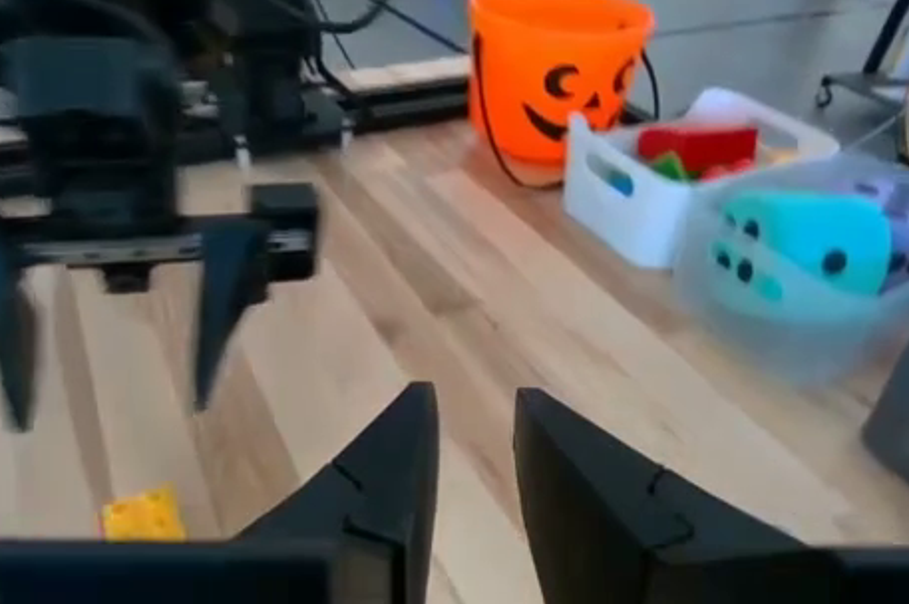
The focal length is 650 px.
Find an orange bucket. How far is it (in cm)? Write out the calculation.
Position in the image: (532, 28)
Edge pixels: (472, 71), (633, 71)
Apparent span = 633 - 472 = 161 px
Actual span ≈ 14.7 cm
Distance = focal length * actual span / apparent span = 650 * 14.7 / 161 = 59.3 cm
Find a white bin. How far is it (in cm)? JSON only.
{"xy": [806, 336], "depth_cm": 39.6}
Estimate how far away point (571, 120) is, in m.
0.543
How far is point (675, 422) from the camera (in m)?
0.390
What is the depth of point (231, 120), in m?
0.633
